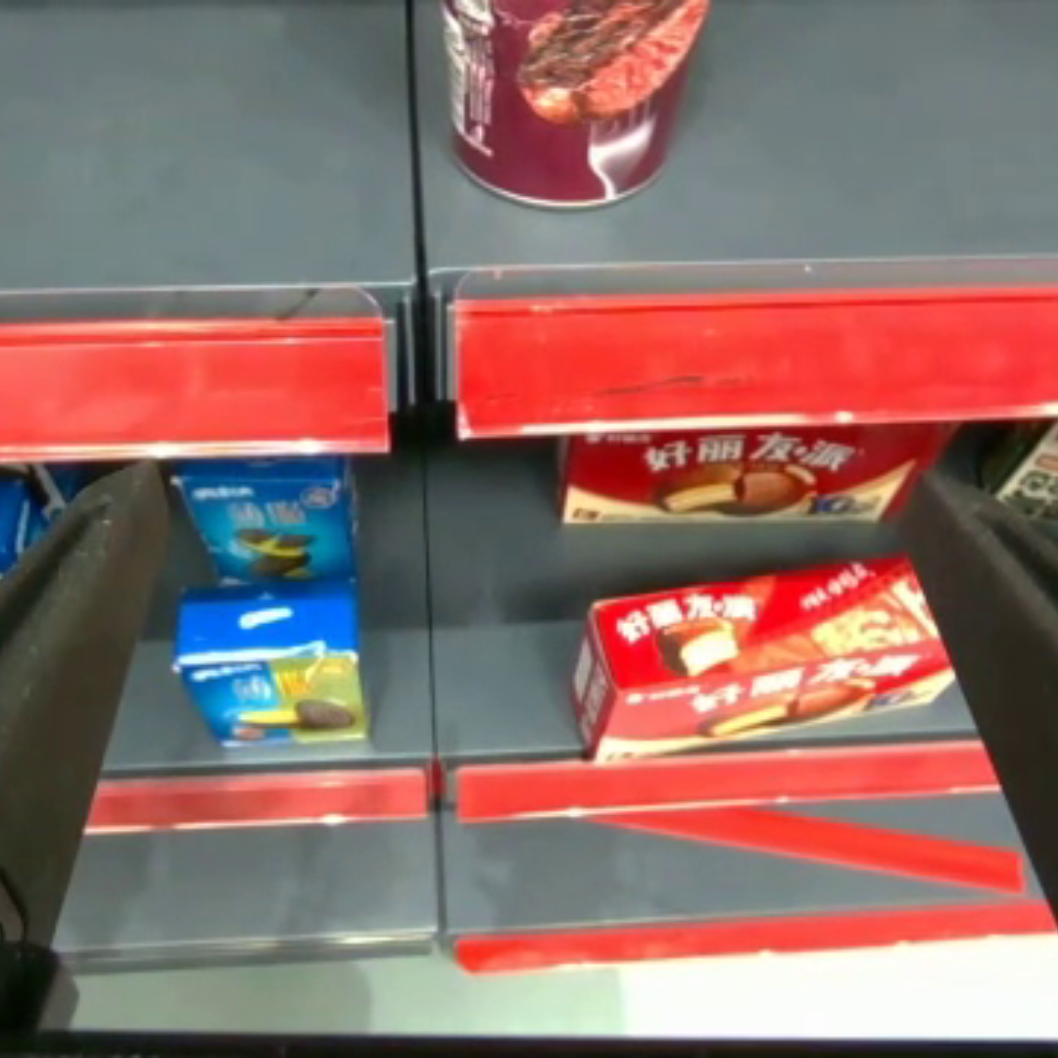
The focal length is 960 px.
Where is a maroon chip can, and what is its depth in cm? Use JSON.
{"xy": [565, 63], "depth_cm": 29.0}
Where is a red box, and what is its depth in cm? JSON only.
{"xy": [742, 659], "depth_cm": 55.6}
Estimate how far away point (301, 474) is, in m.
0.560
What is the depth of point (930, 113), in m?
0.358
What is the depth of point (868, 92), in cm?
36.5
